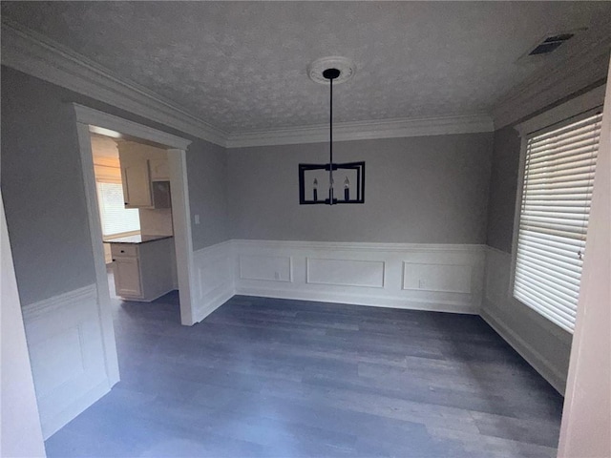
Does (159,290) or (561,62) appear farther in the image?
(159,290)

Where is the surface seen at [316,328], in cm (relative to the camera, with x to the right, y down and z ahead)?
(13, 115, 298)

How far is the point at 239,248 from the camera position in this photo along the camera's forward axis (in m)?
3.96

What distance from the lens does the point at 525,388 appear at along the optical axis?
6.56 ft

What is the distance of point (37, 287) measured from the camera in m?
1.63

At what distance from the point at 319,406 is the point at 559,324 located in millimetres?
1927

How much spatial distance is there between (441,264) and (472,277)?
0.39 meters

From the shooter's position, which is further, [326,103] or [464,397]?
[326,103]

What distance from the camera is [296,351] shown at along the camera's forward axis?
254 cm

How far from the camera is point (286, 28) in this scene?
1.44m

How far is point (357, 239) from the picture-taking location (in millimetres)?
3543

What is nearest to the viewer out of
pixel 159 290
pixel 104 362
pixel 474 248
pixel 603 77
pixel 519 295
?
pixel 603 77

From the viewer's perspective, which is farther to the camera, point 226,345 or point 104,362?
point 226,345

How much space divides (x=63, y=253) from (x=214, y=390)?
148cm

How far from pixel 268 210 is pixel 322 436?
2731 mm

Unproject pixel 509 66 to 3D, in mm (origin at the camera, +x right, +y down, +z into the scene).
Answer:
(1486, -1187, 1884)

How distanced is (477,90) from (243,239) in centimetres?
328

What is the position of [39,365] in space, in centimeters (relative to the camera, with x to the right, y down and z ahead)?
(-169, 87, 164)

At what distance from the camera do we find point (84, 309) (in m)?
1.91

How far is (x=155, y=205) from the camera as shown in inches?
155

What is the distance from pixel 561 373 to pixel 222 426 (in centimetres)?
250

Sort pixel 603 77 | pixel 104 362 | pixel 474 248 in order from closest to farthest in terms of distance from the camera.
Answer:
pixel 603 77
pixel 104 362
pixel 474 248

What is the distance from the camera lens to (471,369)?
7.34 ft
